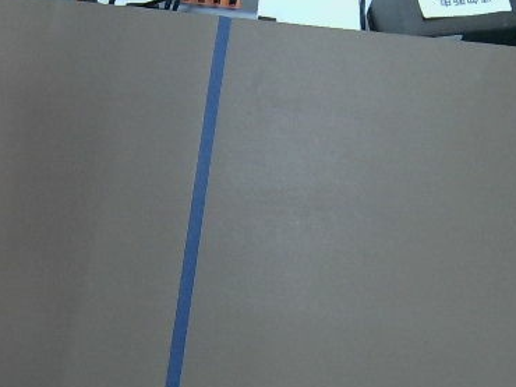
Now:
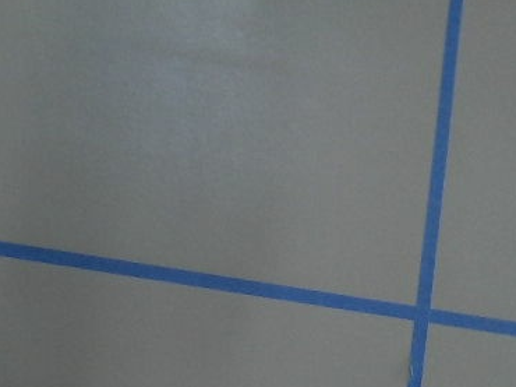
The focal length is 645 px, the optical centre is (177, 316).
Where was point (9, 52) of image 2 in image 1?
[315, 352]
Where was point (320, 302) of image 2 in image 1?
out of view
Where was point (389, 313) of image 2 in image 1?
out of view
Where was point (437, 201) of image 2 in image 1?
out of view
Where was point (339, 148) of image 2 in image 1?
out of view
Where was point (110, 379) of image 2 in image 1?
out of view
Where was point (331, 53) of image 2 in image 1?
out of view
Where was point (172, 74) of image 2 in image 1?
[472, 364]
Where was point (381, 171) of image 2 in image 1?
out of view
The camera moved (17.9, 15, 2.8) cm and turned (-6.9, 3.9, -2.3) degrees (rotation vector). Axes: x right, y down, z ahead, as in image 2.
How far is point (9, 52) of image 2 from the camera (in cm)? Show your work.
Match in image 1: (315, 352)
Lens distortion: small
With the camera's turn undone = (315, 352) rotated by (6.9, -3.9, 2.3) degrees = (270, 279)
Shift in x = 270 - 9 = 261 px
Pixels from centre = 270 - 177 = 93 px
Depth = (focal length * move right - pixels from centre * move ahead) / shift = (645 * 17.9 - 93 * 2.8) / 261 = (11545.5 - 260.4) / 261 = 11285.1 / 261 = 43.2 cm
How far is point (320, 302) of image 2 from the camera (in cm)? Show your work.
Match in image 1: out of view, so can't triangulate
Estimated depth: about 43.0 cm
